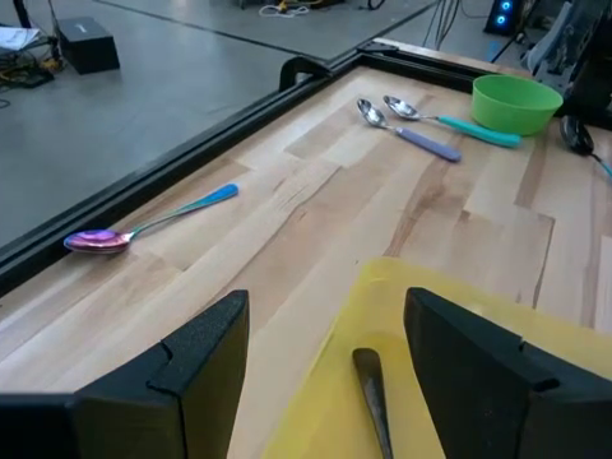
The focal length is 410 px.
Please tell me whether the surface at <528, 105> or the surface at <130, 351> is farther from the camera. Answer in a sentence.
The surface at <528, 105> is further.

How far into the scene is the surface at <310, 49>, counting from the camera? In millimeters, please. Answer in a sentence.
I'd estimate 3596 mm.

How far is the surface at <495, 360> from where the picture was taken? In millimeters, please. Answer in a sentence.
I'd estimate 68 mm.

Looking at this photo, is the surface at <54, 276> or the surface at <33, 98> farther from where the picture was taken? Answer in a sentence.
The surface at <33, 98> is farther.

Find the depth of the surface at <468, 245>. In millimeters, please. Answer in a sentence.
Its depth is about 401 mm.

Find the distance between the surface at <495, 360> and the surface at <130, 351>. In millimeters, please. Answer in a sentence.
It comes to 278 mm.

